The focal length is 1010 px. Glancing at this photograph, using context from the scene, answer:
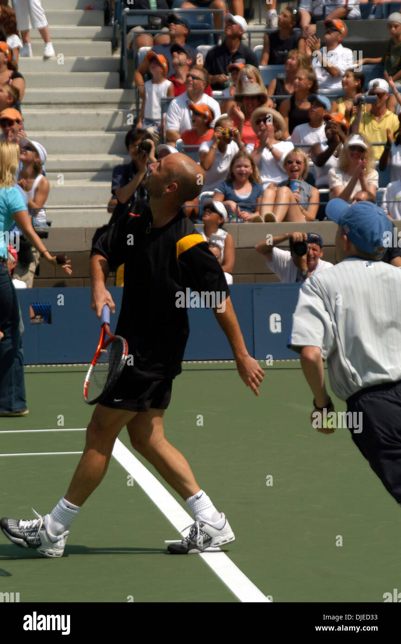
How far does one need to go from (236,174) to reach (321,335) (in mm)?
9897

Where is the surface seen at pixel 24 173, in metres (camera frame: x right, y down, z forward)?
(-2.40, -2.03, 13.72)

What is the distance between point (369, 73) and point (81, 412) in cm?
1089

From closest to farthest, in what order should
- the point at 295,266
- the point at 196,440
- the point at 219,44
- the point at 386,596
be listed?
the point at 386,596, the point at 196,440, the point at 295,266, the point at 219,44

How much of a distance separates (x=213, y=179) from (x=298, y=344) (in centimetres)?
1044

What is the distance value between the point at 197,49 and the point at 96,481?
1378 centimetres

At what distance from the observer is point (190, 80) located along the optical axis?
49.1 ft

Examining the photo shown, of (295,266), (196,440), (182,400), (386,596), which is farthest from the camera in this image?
(295,266)

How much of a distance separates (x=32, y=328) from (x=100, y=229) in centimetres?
499

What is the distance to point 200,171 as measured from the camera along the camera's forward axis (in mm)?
4973

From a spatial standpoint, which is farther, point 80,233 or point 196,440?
point 80,233

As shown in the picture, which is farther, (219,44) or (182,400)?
(219,44)

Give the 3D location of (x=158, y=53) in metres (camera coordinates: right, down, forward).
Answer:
(-0.70, -4.53, 16.98)

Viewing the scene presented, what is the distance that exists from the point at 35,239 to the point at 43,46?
39.4ft

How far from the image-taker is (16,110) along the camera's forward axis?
42.6ft

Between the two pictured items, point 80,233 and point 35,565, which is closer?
point 35,565

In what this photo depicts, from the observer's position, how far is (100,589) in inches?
176

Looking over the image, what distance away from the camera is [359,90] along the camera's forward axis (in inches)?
623

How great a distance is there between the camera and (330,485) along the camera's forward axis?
651 centimetres

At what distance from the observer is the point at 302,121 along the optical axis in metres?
15.6

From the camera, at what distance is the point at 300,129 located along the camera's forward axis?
15.1m

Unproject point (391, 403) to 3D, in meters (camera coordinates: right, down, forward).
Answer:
(0.76, 0.32, 3.99)

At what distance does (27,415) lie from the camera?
371 inches
